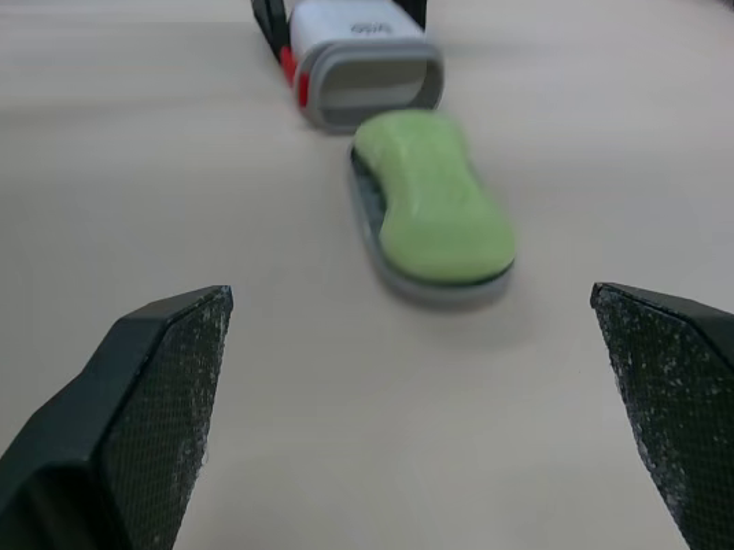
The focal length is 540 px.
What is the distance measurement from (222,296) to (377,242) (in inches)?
3.88

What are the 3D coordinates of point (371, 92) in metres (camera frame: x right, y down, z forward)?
(0.002, -0.087, 0.251)

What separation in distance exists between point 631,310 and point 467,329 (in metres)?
0.09

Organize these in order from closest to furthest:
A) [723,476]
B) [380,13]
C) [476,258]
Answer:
[723,476] → [476,258] → [380,13]

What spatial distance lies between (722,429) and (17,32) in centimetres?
36.3

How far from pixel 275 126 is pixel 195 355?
7.77 inches

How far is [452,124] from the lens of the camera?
8.80 inches

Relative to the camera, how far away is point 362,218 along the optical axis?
20.9 centimetres

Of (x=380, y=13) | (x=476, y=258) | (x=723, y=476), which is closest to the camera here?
(x=723, y=476)

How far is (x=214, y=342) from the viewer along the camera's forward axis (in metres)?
0.09

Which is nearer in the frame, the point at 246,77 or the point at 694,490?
the point at 694,490

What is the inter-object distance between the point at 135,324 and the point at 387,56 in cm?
19.6

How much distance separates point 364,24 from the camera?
243 millimetres

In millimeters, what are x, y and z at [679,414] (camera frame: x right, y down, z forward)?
(45, 20, 76)

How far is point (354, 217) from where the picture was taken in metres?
0.22

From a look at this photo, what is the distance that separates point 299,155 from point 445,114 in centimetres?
8.4

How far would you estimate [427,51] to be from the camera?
241mm

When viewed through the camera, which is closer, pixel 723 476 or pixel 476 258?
pixel 723 476

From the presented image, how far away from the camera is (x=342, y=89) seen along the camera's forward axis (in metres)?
0.25

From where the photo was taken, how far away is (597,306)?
10.7 cm

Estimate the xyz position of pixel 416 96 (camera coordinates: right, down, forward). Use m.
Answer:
(0.024, -0.087, 0.259)

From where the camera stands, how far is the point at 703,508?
2.83 inches

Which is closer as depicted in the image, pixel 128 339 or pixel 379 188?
pixel 128 339
